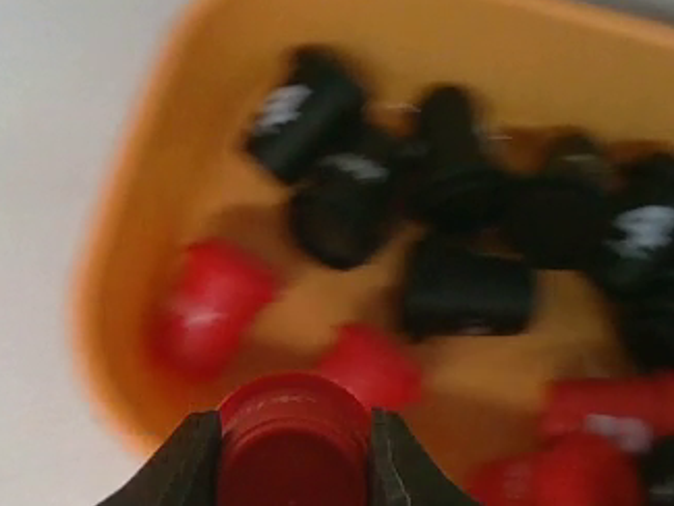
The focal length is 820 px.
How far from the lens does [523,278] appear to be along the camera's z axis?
0.264 meters

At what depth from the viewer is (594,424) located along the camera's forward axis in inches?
9.74

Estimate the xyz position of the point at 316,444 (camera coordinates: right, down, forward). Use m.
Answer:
(-0.003, 0.029, 0.121)

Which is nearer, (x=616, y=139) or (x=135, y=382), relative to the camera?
(x=135, y=382)

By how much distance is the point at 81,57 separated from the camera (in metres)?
0.312

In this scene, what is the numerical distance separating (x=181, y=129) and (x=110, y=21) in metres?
0.083

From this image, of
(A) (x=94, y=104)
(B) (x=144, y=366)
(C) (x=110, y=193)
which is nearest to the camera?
(C) (x=110, y=193)

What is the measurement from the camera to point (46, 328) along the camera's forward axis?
0.281 metres

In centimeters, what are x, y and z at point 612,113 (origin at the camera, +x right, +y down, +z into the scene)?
(9.0, -4.5, 27.8)

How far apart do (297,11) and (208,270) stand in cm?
8.8

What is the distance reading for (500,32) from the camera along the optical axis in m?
0.259

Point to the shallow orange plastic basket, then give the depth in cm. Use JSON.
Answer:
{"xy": [123, 233], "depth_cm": 23.7}

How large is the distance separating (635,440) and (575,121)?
0.110 meters

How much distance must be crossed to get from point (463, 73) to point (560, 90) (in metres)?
0.032

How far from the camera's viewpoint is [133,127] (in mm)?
235

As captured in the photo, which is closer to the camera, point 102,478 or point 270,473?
point 270,473

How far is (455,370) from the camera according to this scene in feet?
0.910

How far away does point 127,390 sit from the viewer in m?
0.225
